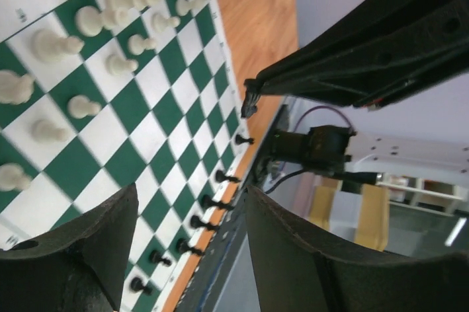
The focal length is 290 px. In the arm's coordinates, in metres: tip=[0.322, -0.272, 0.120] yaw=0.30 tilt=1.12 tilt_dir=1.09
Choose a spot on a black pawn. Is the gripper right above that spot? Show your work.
Black pawn: at (156, 257)
Going straight down, the gripper lands at: (69, 161)
Offset right in the picture ~ 0.094 m
Offset up in the picture ~ -0.123 m
Picture right, in the arm's axes = (cos(yaw), sin(yaw)) = (cos(0.30), sin(0.30)) = (0.955, 0.296)
Picture up, in the arm's axes = (-sin(yaw), cos(yaw)) = (-0.296, 0.955)
Move = offset right * picture right + offset up * picture up = 0.094 * (0.955, 0.296) + (-0.123) * (-0.296, 0.955) = (0.126, -0.090) m
New position = tip + move = (0.322, -0.272) + (0.126, -0.090) = (0.448, -0.362) m
Distance to move = sqrt(0.126**2 + (-0.090)**2) = 0.155 m
Lined up (within 0.02 m)? 0.155 >= 0.02, so no
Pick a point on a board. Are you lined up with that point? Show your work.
Board: at (156, 143)
Going straight down, the gripper lands at: (69, 161)
Offset right in the picture ~ 0.096 m
Offset up in the picture ~ 0.003 m
Picture right, in the arm's axes = (cos(yaw), sin(yaw)) = (cos(0.30), sin(0.30)) = (0.955, 0.296)
Picture up, in the arm's axes = (-sin(yaw), cos(yaw)) = (-0.296, 0.955)
Move = offset right * picture right + offset up * picture up = 0.096 * (0.955, 0.296) + 0.003 * (-0.296, 0.955) = (0.091, 0.031) m
New position = tip + move = (0.322, -0.272) + (0.091, 0.031) = (0.413, -0.241) m
Distance to move = sqrt(0.091**2 + 0.031**2) = 0.096 m
Lined up (within 0.02 m)? 0.096 >= 0.02, so no
